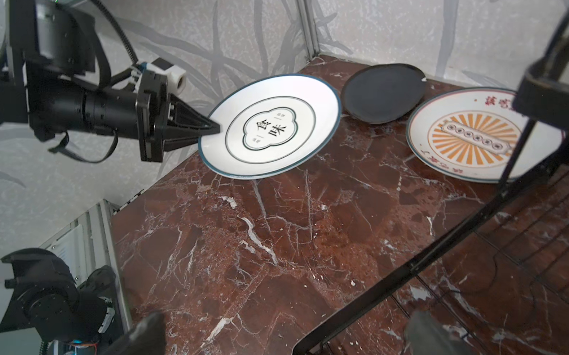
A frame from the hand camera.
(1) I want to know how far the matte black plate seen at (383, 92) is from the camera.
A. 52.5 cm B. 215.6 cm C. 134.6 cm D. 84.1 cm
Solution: A
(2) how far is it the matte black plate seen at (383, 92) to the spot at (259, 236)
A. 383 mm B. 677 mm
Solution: A
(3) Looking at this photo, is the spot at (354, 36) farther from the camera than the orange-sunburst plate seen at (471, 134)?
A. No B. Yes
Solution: B
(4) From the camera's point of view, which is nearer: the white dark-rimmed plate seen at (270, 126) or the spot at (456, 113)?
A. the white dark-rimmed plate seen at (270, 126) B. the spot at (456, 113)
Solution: A
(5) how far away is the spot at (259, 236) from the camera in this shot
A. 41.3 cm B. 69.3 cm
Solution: A
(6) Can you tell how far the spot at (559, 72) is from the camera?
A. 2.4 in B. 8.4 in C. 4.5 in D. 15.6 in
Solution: C
